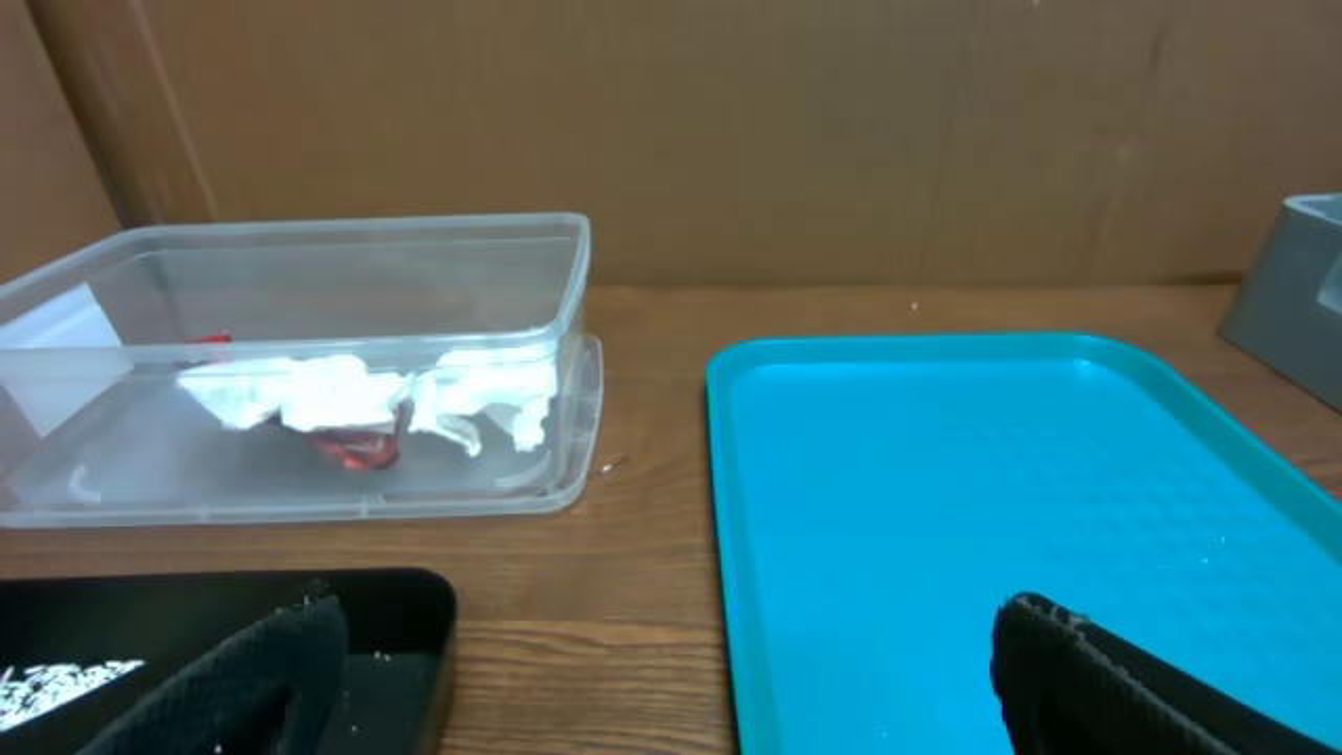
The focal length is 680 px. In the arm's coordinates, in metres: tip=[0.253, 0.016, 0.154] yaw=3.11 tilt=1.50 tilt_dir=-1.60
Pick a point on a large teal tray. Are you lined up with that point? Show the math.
Large teal tray: at (957, 470)
Where the gripper would land, going straight down: below the picture
Offset right in the picture ≈ 0.157 m
Offset up in the picture ≈ 0.242 m
Picture right, in the arm's axes = (cos(yaw), sin(yaw)) = (cos(3.11), sin(3.11)) = (-1.000, 0.032)
Picture up, in the arm's axes = (-sin(yaw), cos(yaw)) = (-0.032, -1.000)
Move = offset right × picture right + offset up × picture up = 0.157 × (-1.000, 0.032) + 0.242 × (-0.032, -1.000) = (-0.165, -0.237) m
Goal = tip + move = (0.253, 0.016) + (-0.165, -0.237) = (0.088, -0.221) m
Length of the move = √((-0.165)² + (-0.237)²) = 0.289 m
Lined up (within 0.02 m)? 0.289 ≥ 0.02, so no
